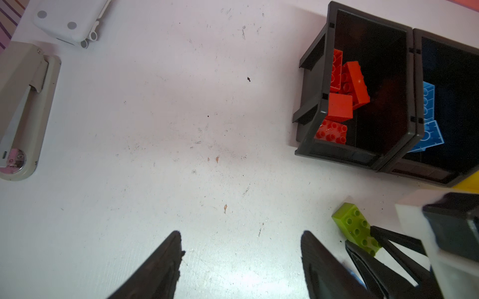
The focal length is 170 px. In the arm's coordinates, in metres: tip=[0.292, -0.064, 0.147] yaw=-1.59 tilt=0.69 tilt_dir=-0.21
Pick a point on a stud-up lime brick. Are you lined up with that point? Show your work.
Stud-up lime brick: pixel (351, 222)
Going straight down, the gripper lands at: (223, 210)
Error right in the picture ≈ 0.173 m
Error up in the picture ≈ -0.018 m
Picture right, in the arm's axes = (cos(yaw), sin(yaw)) = (cos(-1.59), sin(-1.59)) = (-0.019, -1.000)
Picture up, in the arm's axes = (-sin(yaw), cos(yaw)) = (1.000, -0.019)
Move = error right × picture right + error up × picture up = 0.173 × (-0.019, -1.000) + (-0.018) × (1.000, -0.019) = (-0.021, -0.173) m
New position = tip + move = (0.292, -0.064) + (-0.021, -0.173) = (0.271, -0.237) m
Distance to move = √((-0.021)² + (-0.173)²) = 0.174 m
Lined up (within 0.02 m)? 0.174 ≥ 0.02, so no
